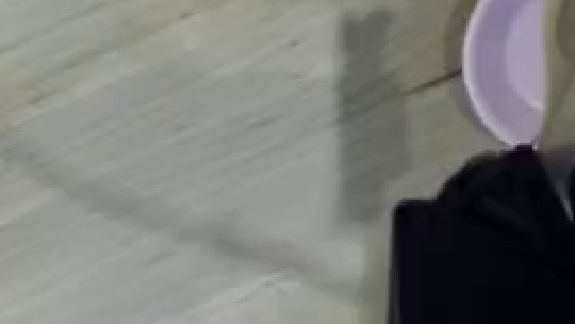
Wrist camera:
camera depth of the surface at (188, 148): 29.1 centimeters
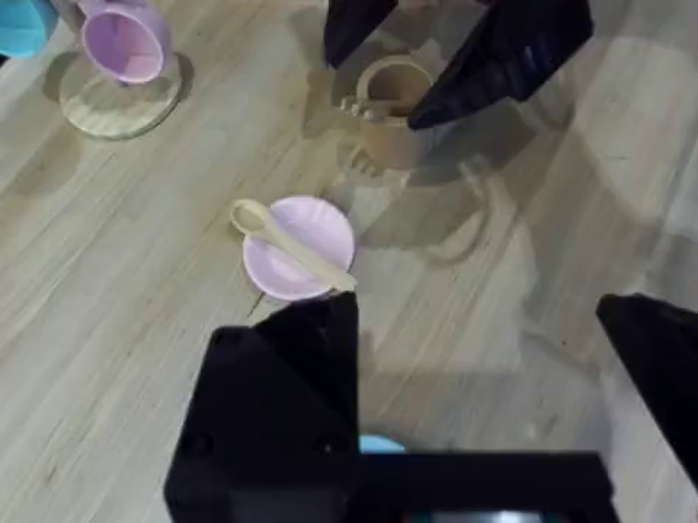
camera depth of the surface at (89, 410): 35.9 centimeters
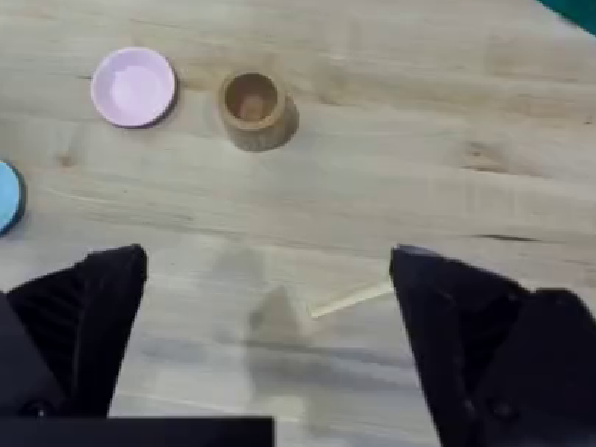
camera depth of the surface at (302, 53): 50.8 centimeters
